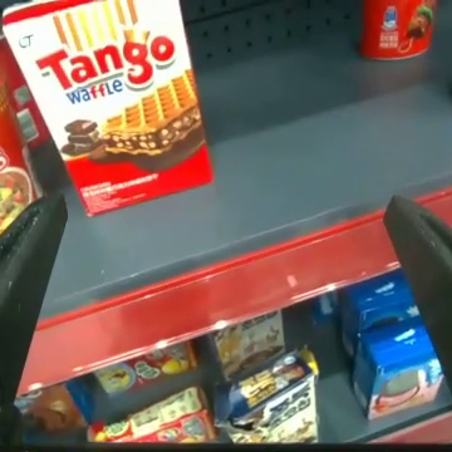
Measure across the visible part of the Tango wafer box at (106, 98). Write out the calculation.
Actual size ≈ 9.7 cm
Edge pixels: (41, 112), (194, 80)
Size in pixels = sqrt((194 - 41)^2 + (112 - 80)^2) = 156 px
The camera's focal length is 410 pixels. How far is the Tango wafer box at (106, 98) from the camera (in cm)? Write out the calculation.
Distance from the camera = focal length * actual size / size in pixels = 410 * 9.7 / 156 = 25.5 cm
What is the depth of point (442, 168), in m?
0.278
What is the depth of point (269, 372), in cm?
47.5
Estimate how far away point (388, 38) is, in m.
0.406
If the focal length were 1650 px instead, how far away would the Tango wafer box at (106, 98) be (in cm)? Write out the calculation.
Distance from the camera = focal length * actual size / size in pixels = 1650 * 9.7 / 156 = 102.6 cm
